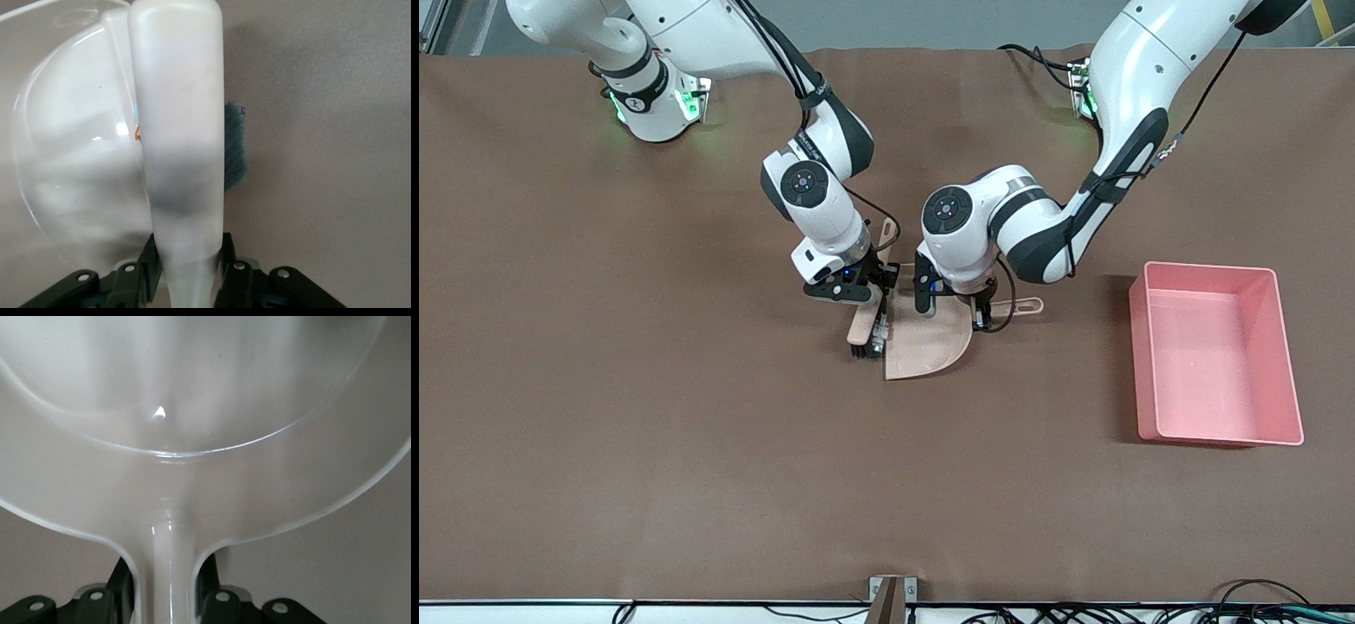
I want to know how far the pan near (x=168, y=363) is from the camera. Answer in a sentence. From where the picture was taken, the pan near (x=168, y=363) is about 17.2 centimetres away.
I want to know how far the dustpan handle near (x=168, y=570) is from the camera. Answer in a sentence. From where the picture was taken, the dustpan handle near (x=168, y=570) is about 14.9 centimetres away.
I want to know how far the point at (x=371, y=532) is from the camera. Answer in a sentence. From where the picture was taken, the point at (x=371, y=532) is about 21.1 centimetres away.
